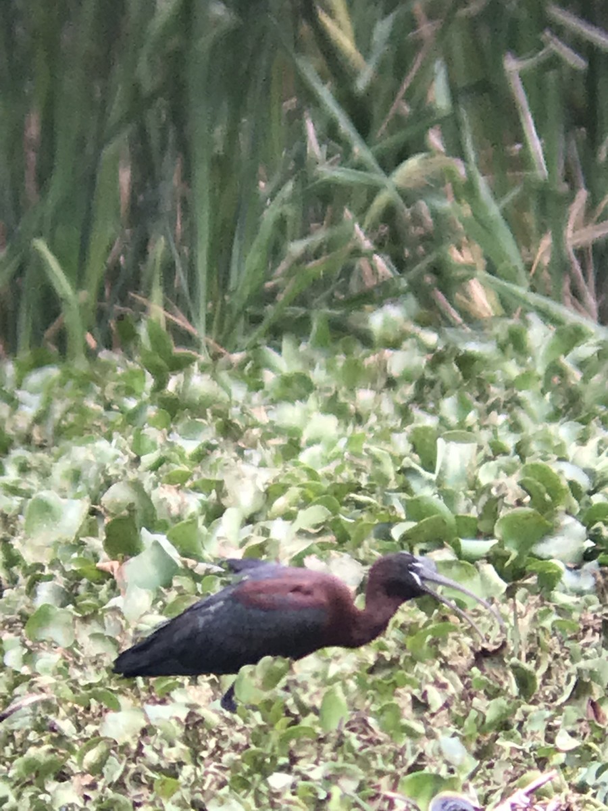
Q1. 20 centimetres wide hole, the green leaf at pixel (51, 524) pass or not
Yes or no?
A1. yes

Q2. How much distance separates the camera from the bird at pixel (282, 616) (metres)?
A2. approximately 1.847 metres

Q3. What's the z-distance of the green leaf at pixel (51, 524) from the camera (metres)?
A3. approximately 2.113 metres

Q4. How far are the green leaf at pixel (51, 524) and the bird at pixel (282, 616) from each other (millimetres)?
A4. approximately 413 millimetres

